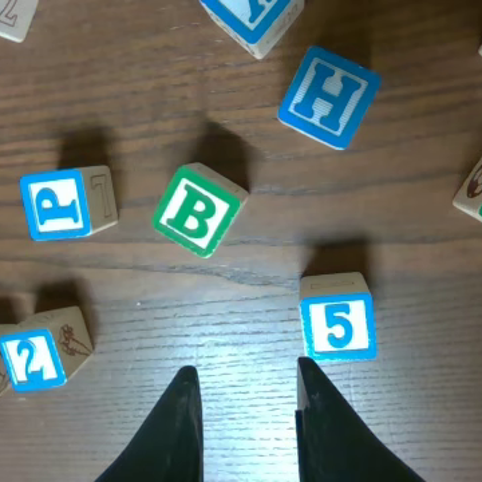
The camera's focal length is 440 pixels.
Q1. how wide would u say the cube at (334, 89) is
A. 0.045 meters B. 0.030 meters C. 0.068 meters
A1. B. 0.030 meters

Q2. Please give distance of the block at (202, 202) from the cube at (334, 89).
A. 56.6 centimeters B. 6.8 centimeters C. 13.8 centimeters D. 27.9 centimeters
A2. B. 6.8 centimeters

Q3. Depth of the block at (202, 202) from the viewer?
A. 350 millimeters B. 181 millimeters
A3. B. 181 millimeters

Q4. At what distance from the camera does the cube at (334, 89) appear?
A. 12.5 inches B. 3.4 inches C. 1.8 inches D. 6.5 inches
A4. D. 6.5 inches

